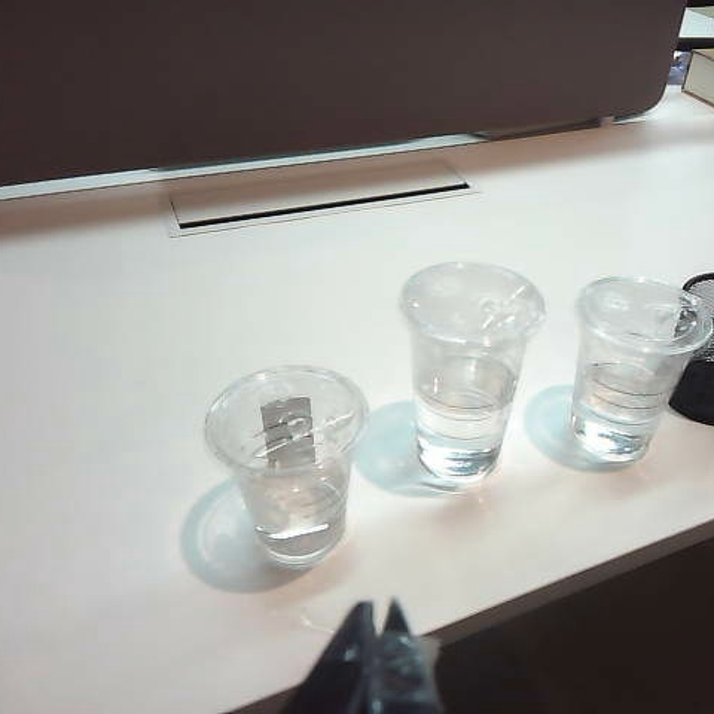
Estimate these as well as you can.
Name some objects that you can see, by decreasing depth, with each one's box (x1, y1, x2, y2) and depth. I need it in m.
- clear drinking glass: [571, 278, 713, 463]; 0.462 m
- clear drinking glass: [400, 262, 544, 489]; 0.429 m
- clear drinking glass: [205, 366, 367, 568]; 0.411 m

